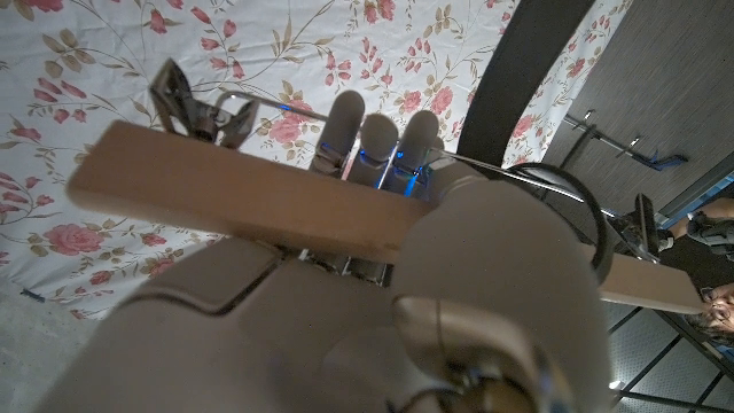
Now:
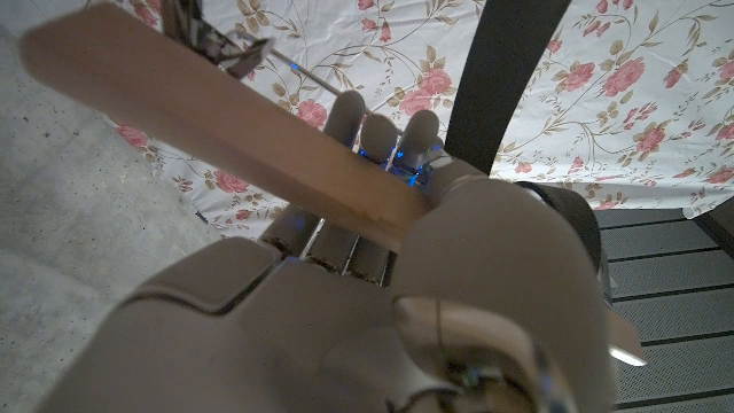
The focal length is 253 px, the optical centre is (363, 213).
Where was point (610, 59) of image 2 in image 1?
[429, 88]
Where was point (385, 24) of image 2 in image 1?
[236, 63]
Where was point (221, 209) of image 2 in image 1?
[65, 278]
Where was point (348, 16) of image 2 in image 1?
[193, 55]
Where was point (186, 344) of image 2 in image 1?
on the gripper
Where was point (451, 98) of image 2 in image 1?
[317, 124]
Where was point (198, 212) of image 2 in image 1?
[26, 290]
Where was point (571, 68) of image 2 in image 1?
[405, 95]
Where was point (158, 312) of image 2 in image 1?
on the gripper
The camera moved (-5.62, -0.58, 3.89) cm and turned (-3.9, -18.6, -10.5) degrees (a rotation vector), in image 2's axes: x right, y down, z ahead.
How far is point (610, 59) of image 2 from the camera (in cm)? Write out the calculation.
In image 1: (429, 88)
Lens distortion: small, but non-square pixels can throw off triangulation
Depth ≈ 44.8 cm
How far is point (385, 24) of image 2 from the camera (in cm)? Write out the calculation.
In image 1: (236, 63)
Lens distortion: small, but non-square pixels can throw off triangulation
Depth ≈ 39.6 cm
